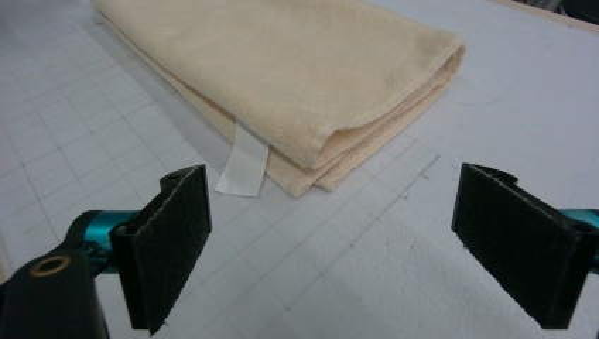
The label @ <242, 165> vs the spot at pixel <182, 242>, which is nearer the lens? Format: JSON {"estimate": "spot at pixel <182, 242>"}
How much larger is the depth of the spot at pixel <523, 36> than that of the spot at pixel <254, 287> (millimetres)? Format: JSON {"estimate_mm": 149}
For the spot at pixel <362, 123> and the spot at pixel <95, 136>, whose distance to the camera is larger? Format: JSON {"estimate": "spot at pixel <95, 136>"}
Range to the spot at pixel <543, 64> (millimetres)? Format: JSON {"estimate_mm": 273}
